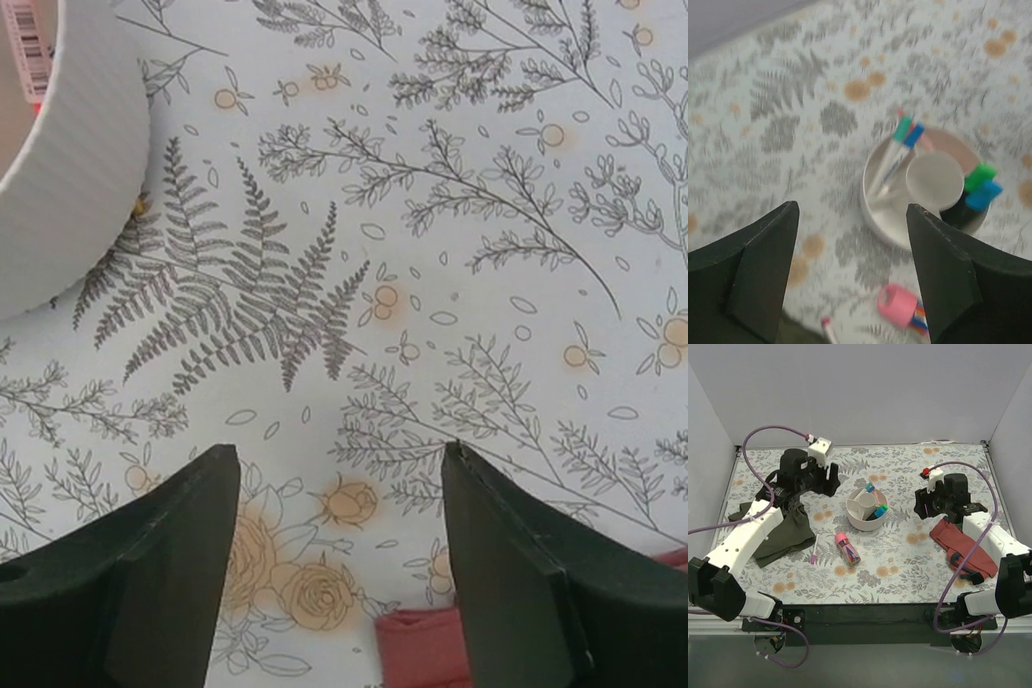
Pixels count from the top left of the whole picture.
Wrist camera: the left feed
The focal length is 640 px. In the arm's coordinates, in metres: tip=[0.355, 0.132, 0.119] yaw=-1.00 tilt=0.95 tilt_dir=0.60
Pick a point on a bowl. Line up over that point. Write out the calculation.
Bowl: at (70, 208)
Where the gripper would land: (354, 444)
Offset right in the image ~ -0.086 m
Offset up in the image ~ 0.075 m
Image right, in the arm's axes = (cos(yaw), sin(yaw)) = (cos(-1.00), sin(-1.00)) = (0.540, -0.841)
Image up, in the arm's axes = (-sin(yaw), cos(yaw)) = (0.841, 0.540)
Move = offset right * image right + offset up * image up = -0.086 * (0.540, -0.841) + 0.075 * (0.841, 0.540) = (0.017, 0.113) m
Goal = tip + move = (0.355, 0.132) + (0.017, 0.113) = (0.372, 0.245) m
Length of the move = sqrt(0.017**2 + 0.113**2) = 0.114 m
Lined up before moving (within 0.02 m)? 0.114 >= 0.02, so no
